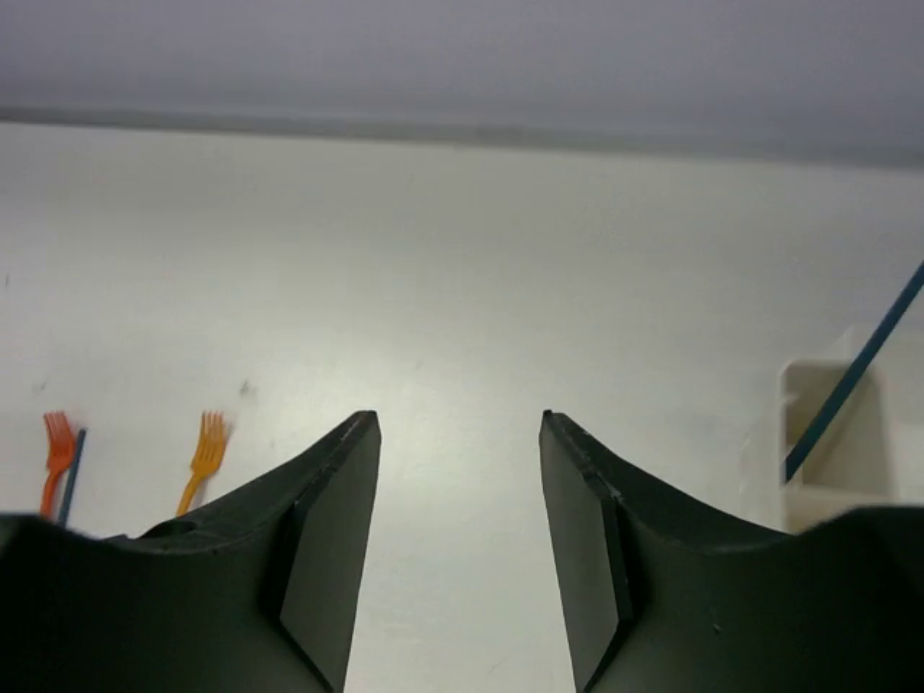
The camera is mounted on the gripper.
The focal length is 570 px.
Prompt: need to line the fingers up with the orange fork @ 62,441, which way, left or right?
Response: left

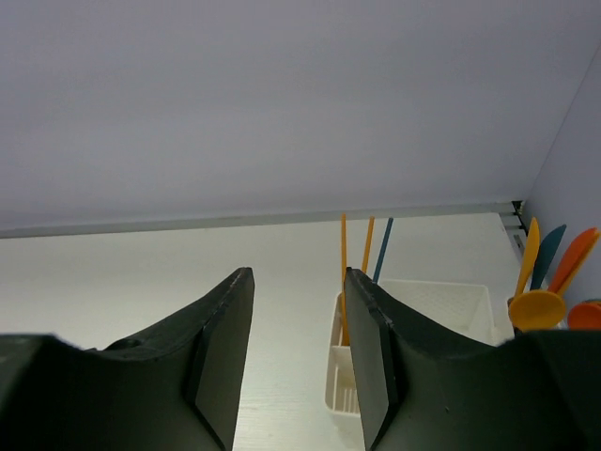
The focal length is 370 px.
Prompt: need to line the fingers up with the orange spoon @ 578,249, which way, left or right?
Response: right

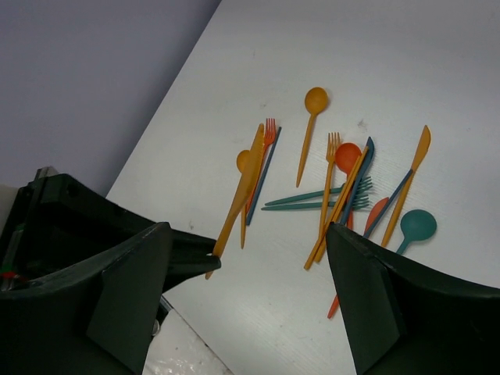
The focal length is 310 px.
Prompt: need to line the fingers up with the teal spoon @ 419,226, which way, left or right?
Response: right

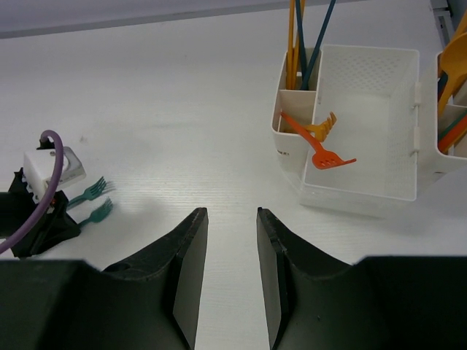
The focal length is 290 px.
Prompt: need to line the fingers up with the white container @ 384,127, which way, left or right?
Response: right

